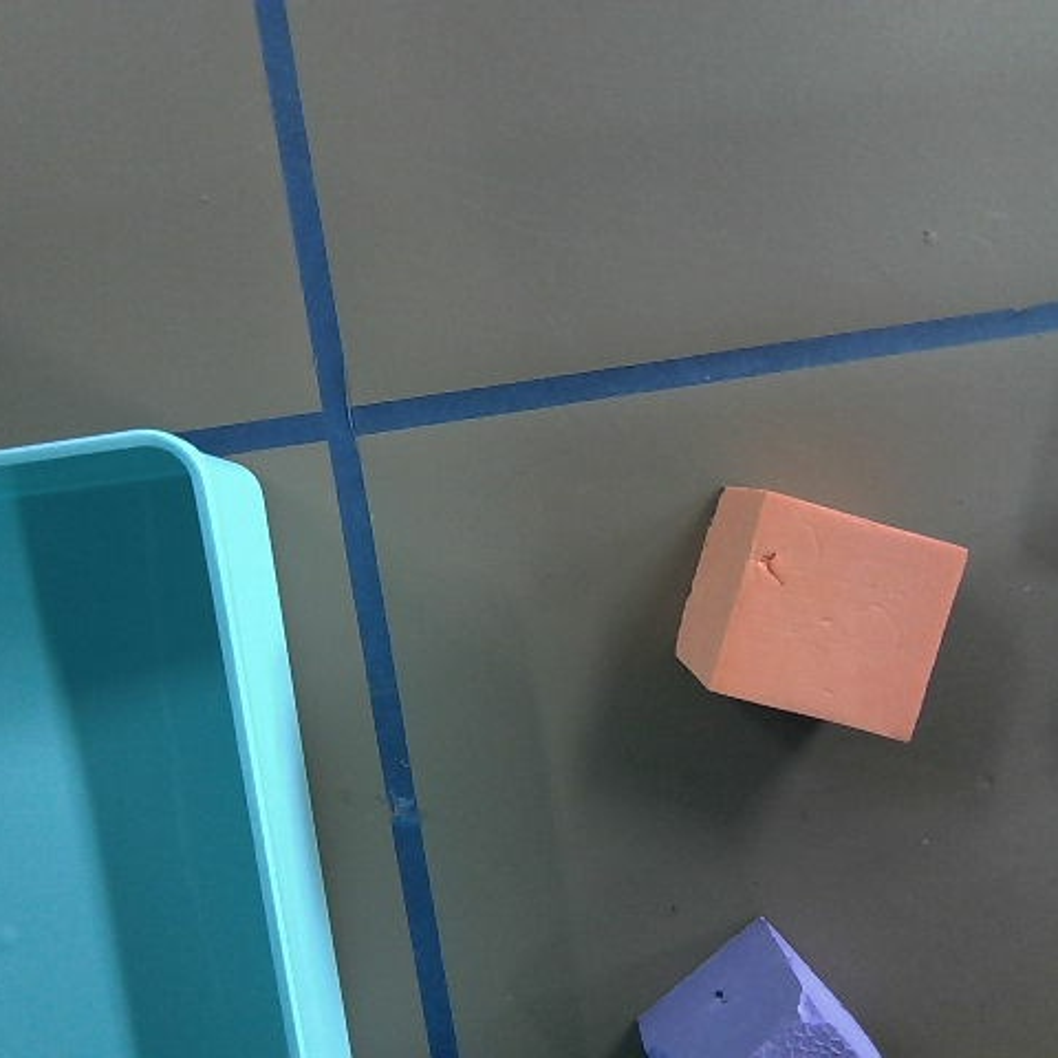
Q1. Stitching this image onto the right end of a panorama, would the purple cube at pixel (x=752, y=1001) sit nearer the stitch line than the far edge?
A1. no

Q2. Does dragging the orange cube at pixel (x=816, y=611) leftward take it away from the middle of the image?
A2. no

